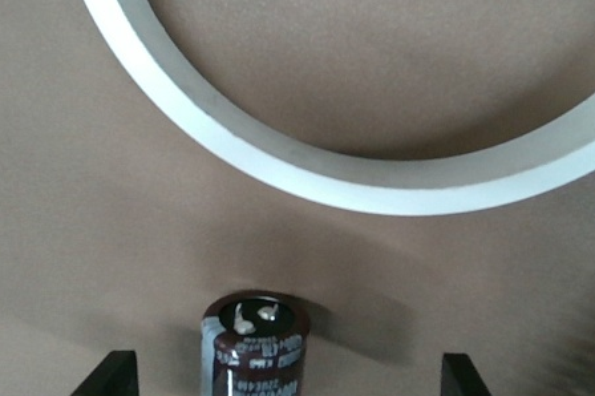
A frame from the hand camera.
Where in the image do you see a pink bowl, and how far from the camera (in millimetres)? No pink bowl in view, so I can't say.
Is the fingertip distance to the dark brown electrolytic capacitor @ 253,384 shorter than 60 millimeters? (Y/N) Y.
